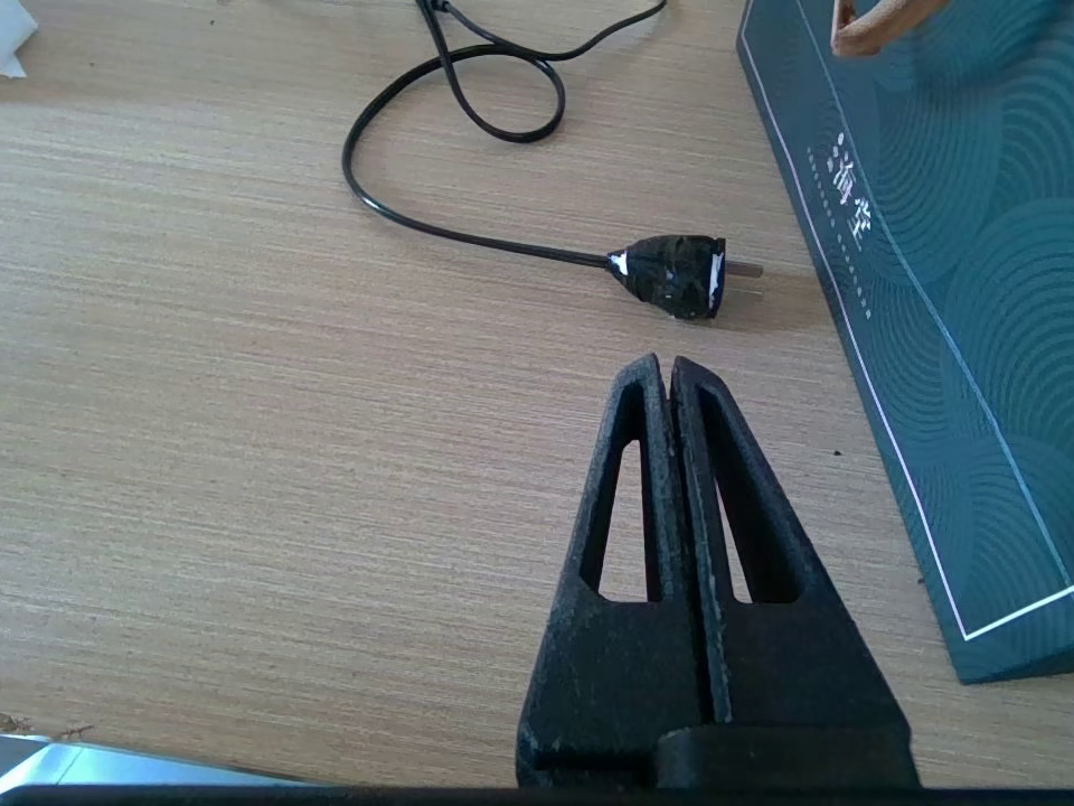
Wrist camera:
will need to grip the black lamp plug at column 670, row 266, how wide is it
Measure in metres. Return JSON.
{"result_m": 0.038}

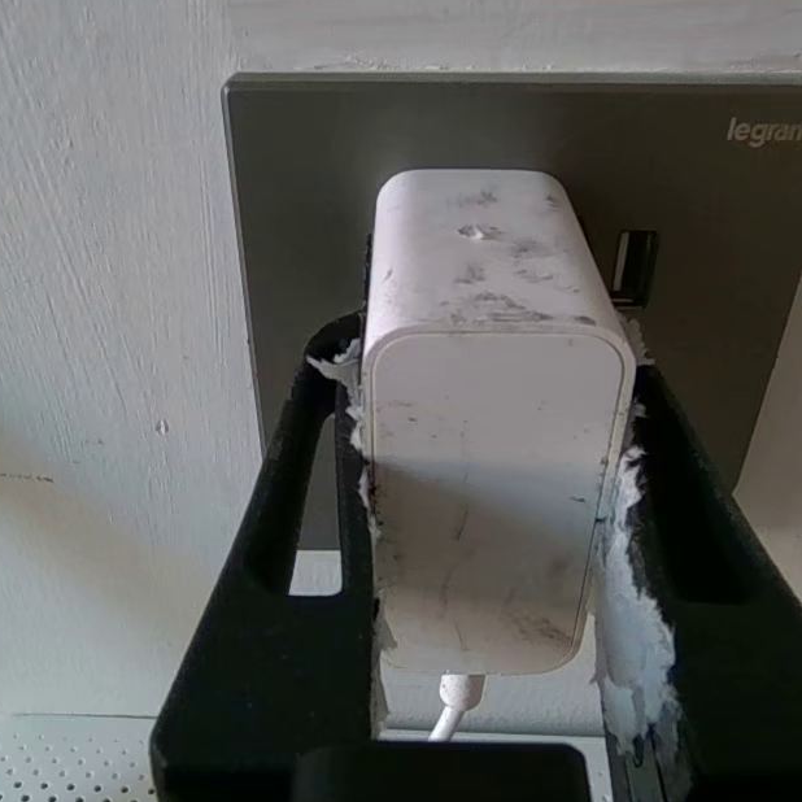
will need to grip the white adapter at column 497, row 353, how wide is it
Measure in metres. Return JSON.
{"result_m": 0.030}

